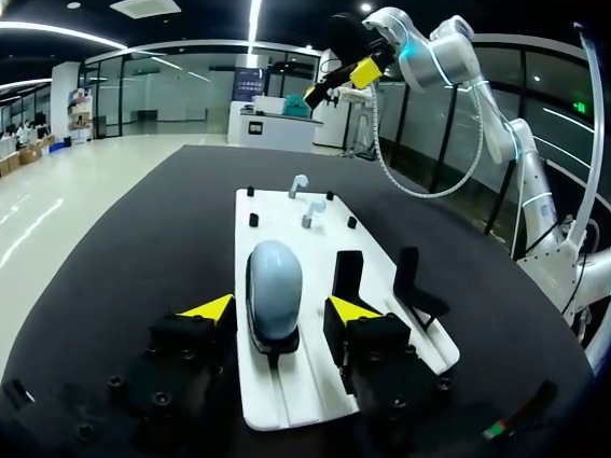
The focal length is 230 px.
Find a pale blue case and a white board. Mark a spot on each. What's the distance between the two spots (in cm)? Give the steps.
Pale blue case: at (273, 292), depth ≈ 9.7 cm
White board: at (295, 399), depth ≈ 9.0 cm
Offset in the image plane ≈ 6.4 cm
Depth offset = 9.7 − 9.0 = 0.7 cm
Total distance = √(offset in the image plane² + depth offset²) = √(6.4² + 0.7²) = 6.4 cm
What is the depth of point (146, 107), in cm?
391.6
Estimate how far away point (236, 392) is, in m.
0.09
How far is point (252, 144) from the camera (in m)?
2.51
